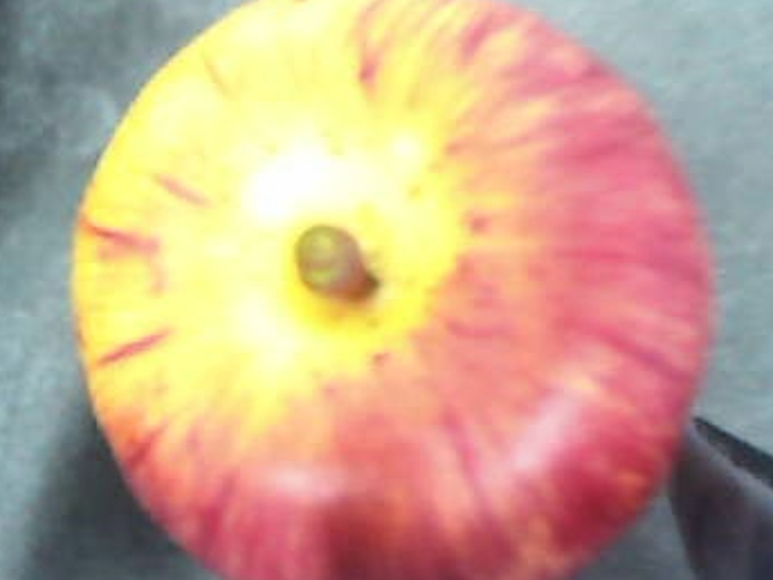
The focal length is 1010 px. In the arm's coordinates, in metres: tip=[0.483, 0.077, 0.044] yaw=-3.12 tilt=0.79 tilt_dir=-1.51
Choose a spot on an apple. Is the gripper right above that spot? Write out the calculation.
Apple: at (394, 295)
Where the gripper would land: (329, 437)
Gap right in the picture ≈ 0.007 m
Gap up in the picture ≈ 0.005 m
Picture right, in the arm's axes = (cos(yaw), sin(yaw)) = (cos(-3.12), sin(-3.12)) = (-1.000, -0.022)
Picture up, in the arm's axes = (-sin(yaw), cos(yaw)) = (0.022, -1.000)
Move = gap right × picture right + gap up × picture up = 0.007 × (-1.000, -0.022) + 0.005 × (0.022, -1.000) = (-0.007, -0.005) m
Goal = tip + move = (0.483, 0.077) + (-0.007, -0.005) = (0.476, 0.072) m
Length of the move = √((-0.007)² + (-0.005)²) = 0.009 m
Lined up (within 0.02 m)? 0.009 < 0.02, so yes
